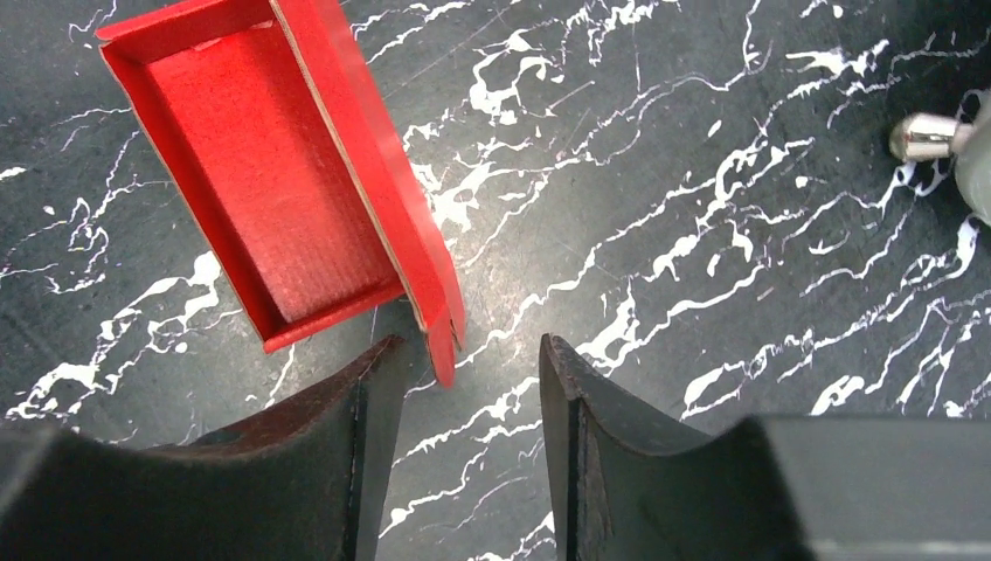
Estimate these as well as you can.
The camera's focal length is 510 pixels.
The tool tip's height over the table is 87 mm.
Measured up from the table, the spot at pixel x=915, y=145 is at 17 mm.
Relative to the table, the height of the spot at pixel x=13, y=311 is 0 mm.
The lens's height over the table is 232 mm.
